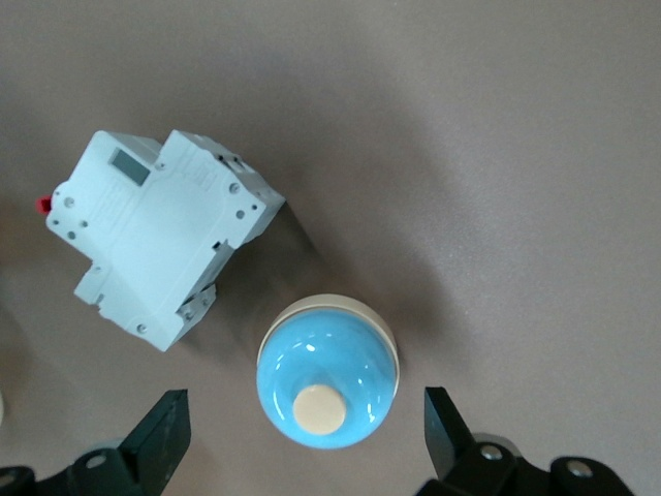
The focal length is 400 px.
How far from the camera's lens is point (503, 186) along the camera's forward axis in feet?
0.55

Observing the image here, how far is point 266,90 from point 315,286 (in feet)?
0.29

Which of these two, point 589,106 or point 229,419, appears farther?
point 229,419

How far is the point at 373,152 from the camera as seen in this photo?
0.552ft

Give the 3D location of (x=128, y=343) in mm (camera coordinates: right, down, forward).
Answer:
(-100, 46, 195)

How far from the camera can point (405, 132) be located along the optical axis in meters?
0.17

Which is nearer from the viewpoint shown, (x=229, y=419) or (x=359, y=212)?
(x=359, y=212)

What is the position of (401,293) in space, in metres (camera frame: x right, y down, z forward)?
(0.031, 0.020, 0.179)

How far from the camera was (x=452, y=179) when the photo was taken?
0.17 m

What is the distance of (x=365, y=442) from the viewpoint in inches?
7.64

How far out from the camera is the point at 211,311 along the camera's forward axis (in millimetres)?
188

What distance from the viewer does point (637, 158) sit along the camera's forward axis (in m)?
0.16

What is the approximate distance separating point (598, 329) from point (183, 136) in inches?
7.40

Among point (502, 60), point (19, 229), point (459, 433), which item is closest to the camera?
point (459, 433)

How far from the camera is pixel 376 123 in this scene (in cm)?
16.6

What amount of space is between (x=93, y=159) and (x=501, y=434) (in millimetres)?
209

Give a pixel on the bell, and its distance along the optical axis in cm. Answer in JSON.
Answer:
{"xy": [327, 382], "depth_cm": 15.0}

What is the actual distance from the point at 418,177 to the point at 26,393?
225 mm
